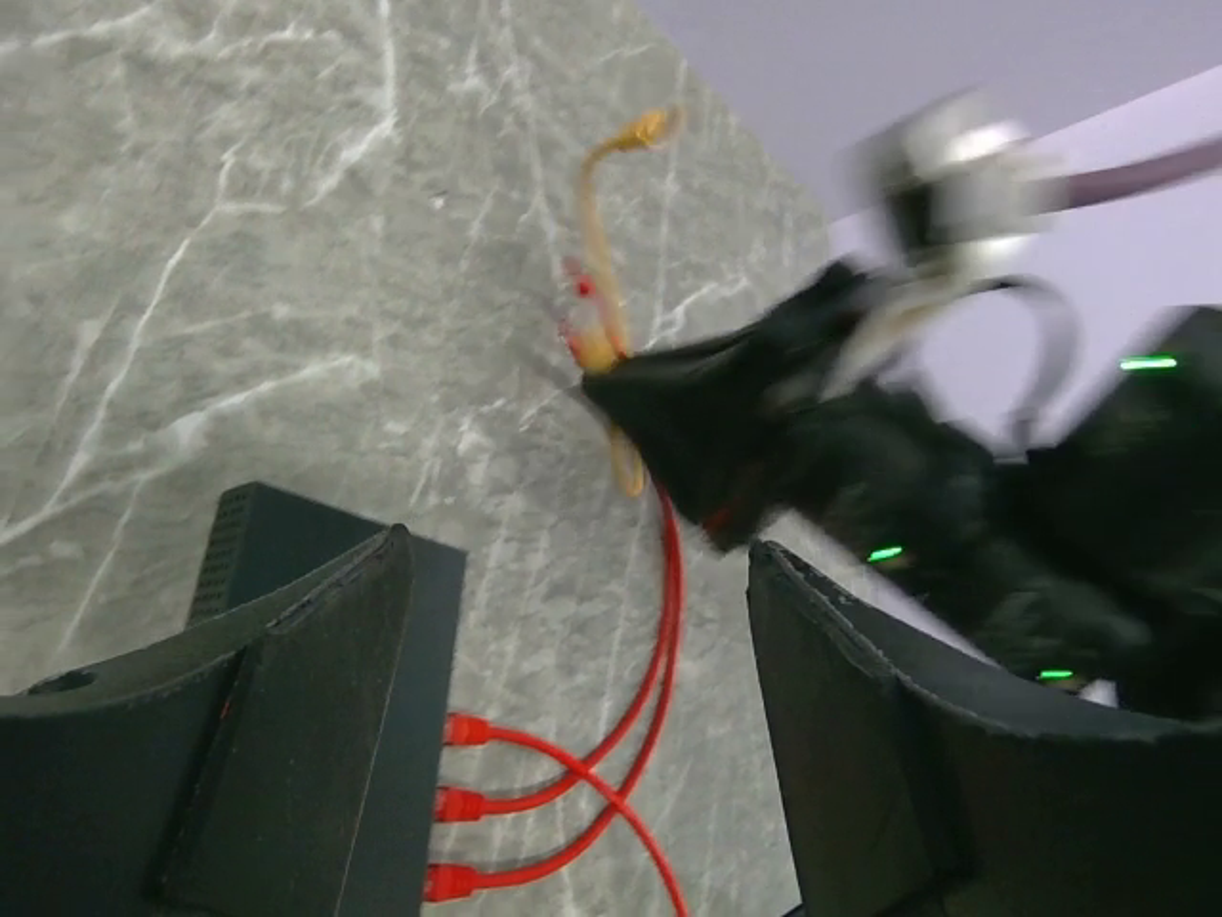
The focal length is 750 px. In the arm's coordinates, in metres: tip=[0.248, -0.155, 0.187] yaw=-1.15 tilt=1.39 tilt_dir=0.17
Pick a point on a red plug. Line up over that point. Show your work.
Red plug: at (447, 879)
Spot straight below the gripper: (175, 632)
Error right in the image ≈ 0.116 m
Error up in the image ≈ -0.084 m
Image right, in the arm's axes = (cos(yaw), sin(yaw)) = (cos(-1.15), sin(-1.15)) = (0.408, -0.913)
Image up, in the arm's axes = (-sin(yaw), cos(yaw)) = (0.913, 0.408)
Move = error right × image right + error up × image up = 0.116 × (0.408, -0.913) + (-0.084) × (0.913, 0.408) = (-0.029, -0.140) m
Target = tip + move = (0.248, -0.155) + (-0.029, -0.140) = (0.219, -0.295) m
Distance to move = √((-0.029)² + (-0.140)²) = 0.143 m
Lined up before the move (within 0.02 m)? 0.143 ≥ 0.02, so no
